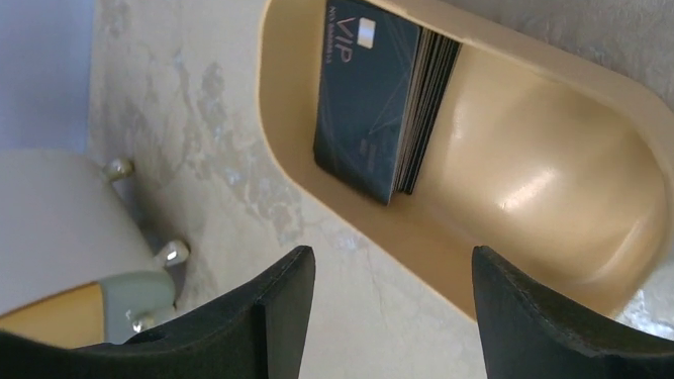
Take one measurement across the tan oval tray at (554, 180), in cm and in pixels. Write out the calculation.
Actual span ≈ 10.3 cm
Edges: (408, 268), (507, 28)
Span in the image = √((507 − 408)² + (268 − 28)²) = 260 px
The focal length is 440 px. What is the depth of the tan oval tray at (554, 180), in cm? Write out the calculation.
Depth = focal length × actual span / span in the image = 440 × 10.3 / 260 = 17.4 cm
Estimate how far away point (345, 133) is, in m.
0.215
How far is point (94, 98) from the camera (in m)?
0.510
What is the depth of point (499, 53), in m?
0.132
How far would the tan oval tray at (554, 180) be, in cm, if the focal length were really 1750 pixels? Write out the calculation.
Depth = focal length × actual span / span in the image = 1750 × 10.3 / 260 = 69.3 cm
